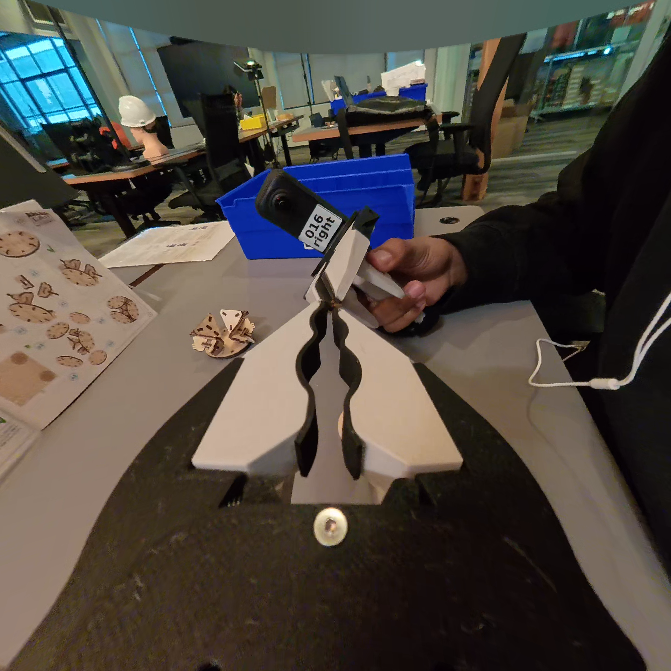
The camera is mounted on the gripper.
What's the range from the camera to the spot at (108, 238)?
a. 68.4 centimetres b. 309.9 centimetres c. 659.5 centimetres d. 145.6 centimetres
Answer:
b. 309.9 centimetres
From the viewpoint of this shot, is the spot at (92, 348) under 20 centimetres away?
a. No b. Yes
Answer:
a. No
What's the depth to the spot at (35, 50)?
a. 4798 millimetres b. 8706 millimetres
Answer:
a. 4798 millimetres
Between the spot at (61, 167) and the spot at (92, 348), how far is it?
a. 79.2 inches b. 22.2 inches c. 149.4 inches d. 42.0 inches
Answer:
c. 149.4 inches
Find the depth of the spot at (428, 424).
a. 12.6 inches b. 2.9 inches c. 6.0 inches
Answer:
b. 2.9 inches
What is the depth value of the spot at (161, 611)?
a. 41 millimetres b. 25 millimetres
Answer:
a. 41 millimetres
